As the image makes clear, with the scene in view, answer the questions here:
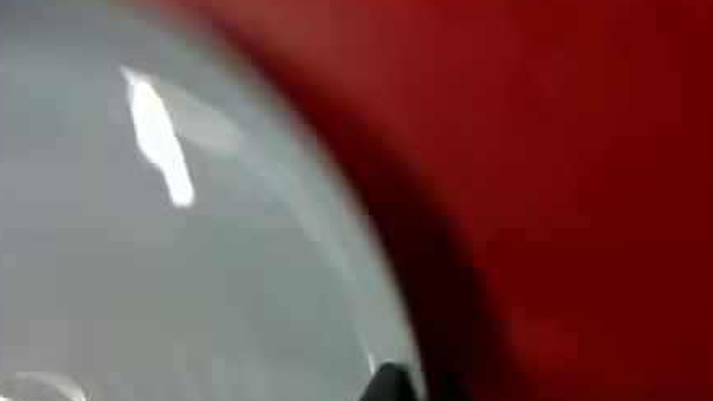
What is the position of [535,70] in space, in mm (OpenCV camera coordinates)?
(31, -22, 88)

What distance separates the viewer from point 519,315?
0.311 feet

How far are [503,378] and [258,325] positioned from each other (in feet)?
0.160

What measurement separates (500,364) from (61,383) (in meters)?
0.094

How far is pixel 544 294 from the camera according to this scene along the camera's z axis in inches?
3.66

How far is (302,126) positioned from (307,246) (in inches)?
0.91

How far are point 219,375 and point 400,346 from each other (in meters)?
0.039

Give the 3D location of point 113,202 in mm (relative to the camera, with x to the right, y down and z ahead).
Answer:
(-50, 0, 115)

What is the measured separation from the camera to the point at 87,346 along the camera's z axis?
12.0 centimetres

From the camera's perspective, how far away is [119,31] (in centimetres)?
11.0

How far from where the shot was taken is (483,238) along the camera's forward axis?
9.5 cm

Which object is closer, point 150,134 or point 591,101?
point 591,101

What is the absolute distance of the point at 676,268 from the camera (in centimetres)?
8.5

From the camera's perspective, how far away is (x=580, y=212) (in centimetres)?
8.9

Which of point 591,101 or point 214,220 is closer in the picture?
point 591,101

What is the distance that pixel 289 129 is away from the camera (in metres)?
0.103

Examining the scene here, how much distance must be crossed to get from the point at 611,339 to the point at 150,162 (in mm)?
95

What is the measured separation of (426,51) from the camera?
0.094 metres

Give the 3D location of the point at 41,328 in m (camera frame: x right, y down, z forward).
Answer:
(-0.068, 0.028, 0.123)

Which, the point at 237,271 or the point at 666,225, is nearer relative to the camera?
the point at 666,225
